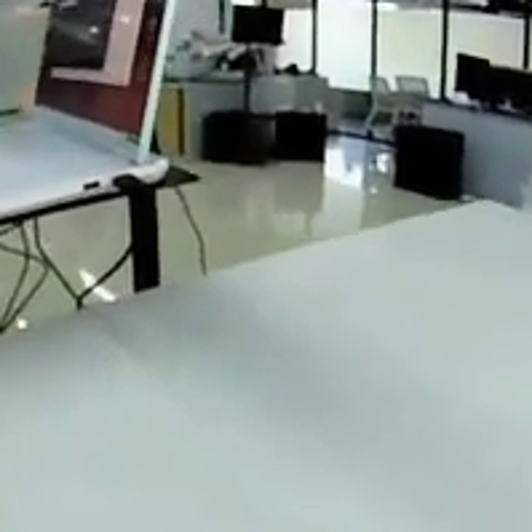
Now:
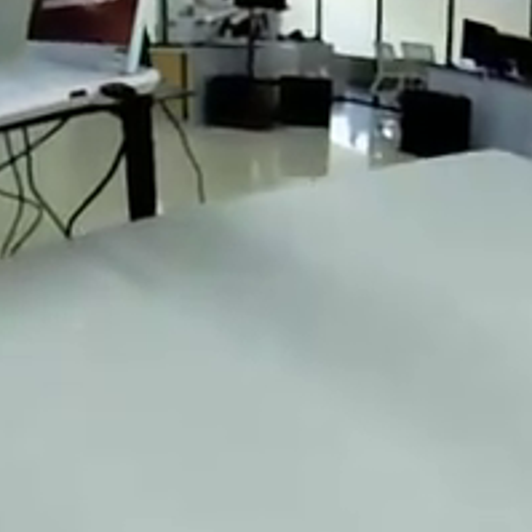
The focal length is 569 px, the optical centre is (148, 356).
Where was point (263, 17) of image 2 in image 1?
[259, 52]
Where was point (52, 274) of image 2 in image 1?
[67, 349]
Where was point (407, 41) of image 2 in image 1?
[402, 75]
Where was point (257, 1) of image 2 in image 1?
[254, 36]
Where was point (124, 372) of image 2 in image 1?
[136, 456]
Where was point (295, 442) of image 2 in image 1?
[289, 525]
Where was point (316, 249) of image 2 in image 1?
[311, 325]
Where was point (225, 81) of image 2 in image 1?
[222, 117]
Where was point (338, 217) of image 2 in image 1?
[332, 288]
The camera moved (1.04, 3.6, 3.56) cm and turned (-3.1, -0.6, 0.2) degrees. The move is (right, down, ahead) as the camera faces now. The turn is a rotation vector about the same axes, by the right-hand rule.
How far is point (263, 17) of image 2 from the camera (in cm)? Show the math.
Same point in image 1: (259, 52)
Lens distortion: too large to triangulate
Depth ≈ 419.7 cm
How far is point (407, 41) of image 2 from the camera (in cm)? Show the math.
Same point in image 1: (402, 75)
Lens distortion: too large to triangulate
Depth ≈ 425.7 cm
